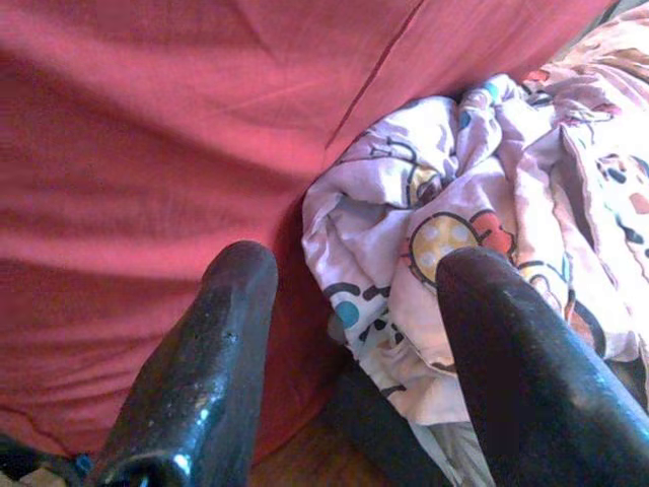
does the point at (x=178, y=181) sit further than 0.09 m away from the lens yes
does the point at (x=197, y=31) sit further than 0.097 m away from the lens yes
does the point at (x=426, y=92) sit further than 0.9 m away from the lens no
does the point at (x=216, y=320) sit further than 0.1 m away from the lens no
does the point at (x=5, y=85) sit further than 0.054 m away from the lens yes
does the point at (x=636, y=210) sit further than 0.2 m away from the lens yes
